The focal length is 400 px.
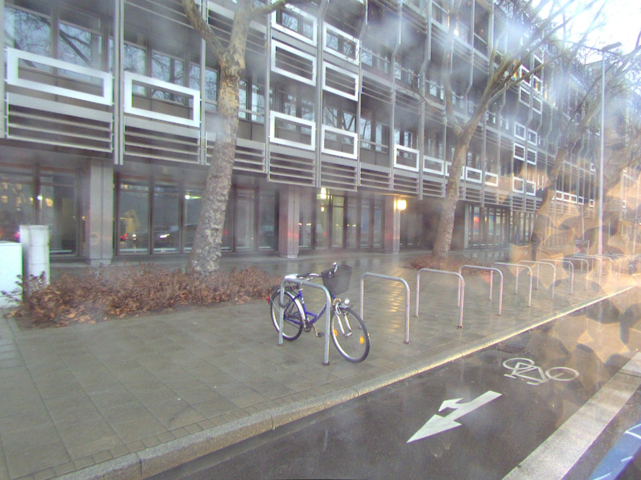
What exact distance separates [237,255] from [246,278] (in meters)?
9.23

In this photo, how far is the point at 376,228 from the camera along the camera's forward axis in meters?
28.0

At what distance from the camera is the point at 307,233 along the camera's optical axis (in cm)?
2184

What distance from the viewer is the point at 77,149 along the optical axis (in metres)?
11.1

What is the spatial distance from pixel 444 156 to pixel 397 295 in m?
15.9

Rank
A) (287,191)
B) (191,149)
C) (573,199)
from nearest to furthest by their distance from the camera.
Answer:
1. (191,149)
2. (287,191)
3. (573,199)

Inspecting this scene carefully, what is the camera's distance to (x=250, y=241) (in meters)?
19.4

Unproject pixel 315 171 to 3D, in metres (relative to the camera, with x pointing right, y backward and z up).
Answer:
(-0.21, -15.92, 2.64)

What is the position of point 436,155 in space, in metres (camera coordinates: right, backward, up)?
(7.17, -24.62, 5.06)

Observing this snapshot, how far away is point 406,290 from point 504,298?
2.20 meters

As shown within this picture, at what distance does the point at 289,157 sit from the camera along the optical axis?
16256 mm

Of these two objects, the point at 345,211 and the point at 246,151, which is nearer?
the point at 246,151

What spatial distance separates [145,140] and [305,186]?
8.26 metres

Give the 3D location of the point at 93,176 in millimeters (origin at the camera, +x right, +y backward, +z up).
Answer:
(-6754, -11764, 1828)

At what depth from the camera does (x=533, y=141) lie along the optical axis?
32.0 metres

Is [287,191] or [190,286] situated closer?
[190,286]

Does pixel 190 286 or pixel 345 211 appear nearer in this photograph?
pixel 190 286

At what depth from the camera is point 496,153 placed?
31.0 meters

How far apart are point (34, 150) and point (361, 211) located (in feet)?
55.3

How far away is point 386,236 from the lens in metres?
22.4

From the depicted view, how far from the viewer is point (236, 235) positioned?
2030 cm

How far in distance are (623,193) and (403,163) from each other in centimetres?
3910

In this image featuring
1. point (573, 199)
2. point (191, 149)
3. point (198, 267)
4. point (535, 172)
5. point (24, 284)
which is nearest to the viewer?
point (24, 284)
